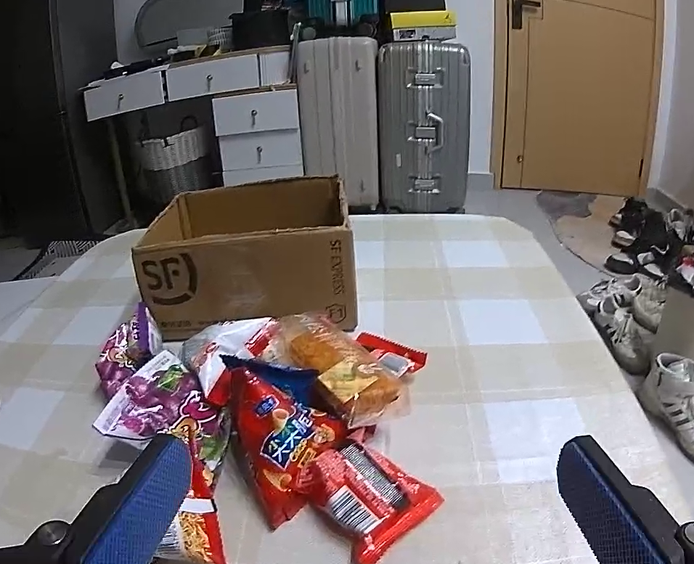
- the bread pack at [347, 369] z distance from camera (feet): 1.0
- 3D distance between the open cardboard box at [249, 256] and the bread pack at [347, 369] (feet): 0.5
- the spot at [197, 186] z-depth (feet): 7.8
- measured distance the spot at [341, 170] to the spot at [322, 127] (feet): 0.8
